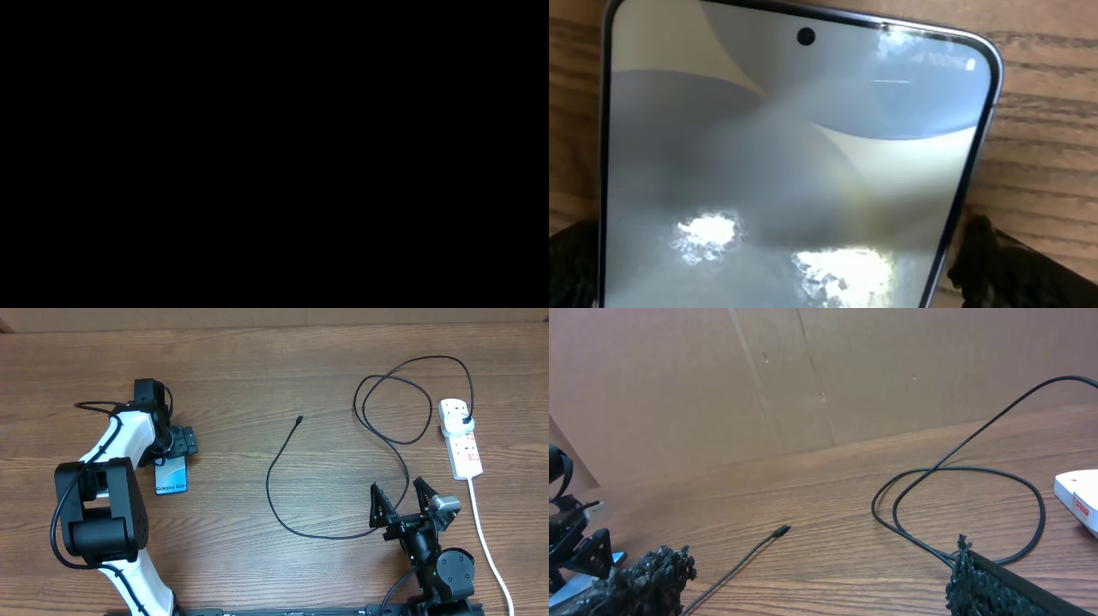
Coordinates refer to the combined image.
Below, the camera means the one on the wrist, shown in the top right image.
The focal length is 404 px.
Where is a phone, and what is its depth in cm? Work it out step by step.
Pixel: (788, 151)
Edge pixels: (600, 151), (972, 170)
Size in the image = √((972 − 600)² + (170 − 151)²) = 372 px
Physical size ≈ 7.8 cm
Distance = focal length × physical size ÷ size in the image = 404 × 7.8 ÷ 372 = 8.5 cm
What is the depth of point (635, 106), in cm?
8.1
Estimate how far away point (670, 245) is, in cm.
8.8
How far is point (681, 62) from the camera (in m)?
0.078
